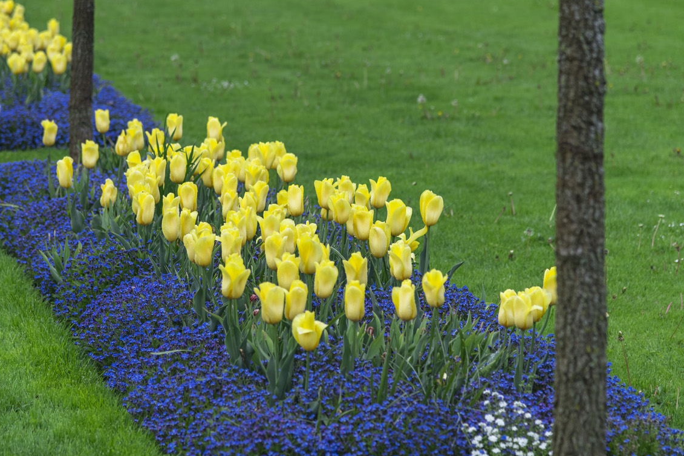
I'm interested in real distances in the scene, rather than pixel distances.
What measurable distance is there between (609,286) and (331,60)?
17.3 meters

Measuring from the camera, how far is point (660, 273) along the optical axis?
49.1ft

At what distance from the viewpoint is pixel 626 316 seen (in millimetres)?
13446

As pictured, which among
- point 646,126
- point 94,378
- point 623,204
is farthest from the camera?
point 646,126

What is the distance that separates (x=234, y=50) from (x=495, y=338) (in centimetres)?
2264

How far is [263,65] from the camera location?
30942 mm

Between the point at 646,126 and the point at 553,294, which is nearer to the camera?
the point at 553,294

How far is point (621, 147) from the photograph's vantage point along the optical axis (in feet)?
72.3

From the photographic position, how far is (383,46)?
33.5 meters

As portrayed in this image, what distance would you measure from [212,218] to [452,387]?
4.38m

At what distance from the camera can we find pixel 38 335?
12.1m

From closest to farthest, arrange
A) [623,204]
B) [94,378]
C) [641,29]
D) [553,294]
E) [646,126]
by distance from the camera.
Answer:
[553,294] → [94,378] → [623,204] → [646,126] → [641,29]

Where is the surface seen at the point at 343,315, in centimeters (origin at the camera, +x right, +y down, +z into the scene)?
(1, 48, 1072)

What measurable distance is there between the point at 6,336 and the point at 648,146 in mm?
11480

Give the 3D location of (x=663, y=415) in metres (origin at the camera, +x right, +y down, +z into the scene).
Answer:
(1.68, 0.98, 10.41)

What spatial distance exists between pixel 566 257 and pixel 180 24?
31.0m

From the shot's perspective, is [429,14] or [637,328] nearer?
[637,328]

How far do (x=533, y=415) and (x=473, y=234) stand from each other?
724cm

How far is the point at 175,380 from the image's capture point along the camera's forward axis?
33.1 feet

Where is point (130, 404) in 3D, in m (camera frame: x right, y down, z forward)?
(-1.10, 0.92, 10.28)

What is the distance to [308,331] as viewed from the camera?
29.0 feet

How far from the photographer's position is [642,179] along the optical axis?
1967 cm

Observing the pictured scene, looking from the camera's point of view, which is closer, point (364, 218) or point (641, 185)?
point (364, 218)
